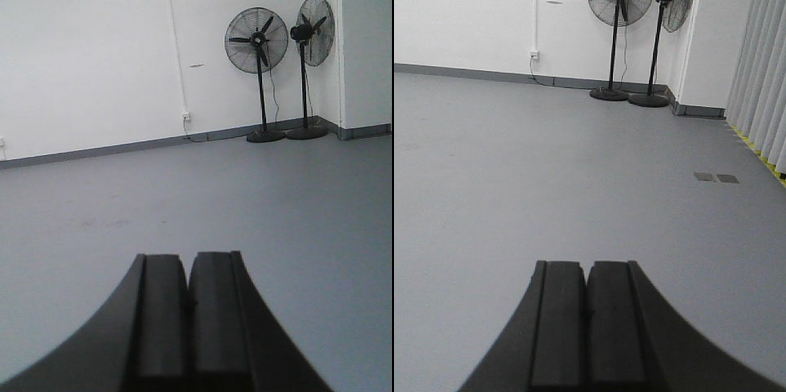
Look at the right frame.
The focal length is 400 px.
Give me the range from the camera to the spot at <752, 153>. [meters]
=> Roughly 2.811 meters.
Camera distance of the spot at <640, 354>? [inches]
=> Depth: 3.9 inches.
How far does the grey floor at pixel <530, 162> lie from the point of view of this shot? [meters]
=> It's roughly 2.434 meters from the lens.
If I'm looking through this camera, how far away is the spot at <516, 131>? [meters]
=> The depth is 2.906 meters.
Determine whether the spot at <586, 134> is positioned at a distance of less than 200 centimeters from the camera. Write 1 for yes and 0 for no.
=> 0
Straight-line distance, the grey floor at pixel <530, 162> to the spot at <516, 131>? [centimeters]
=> It's about 57.1 centimeters.
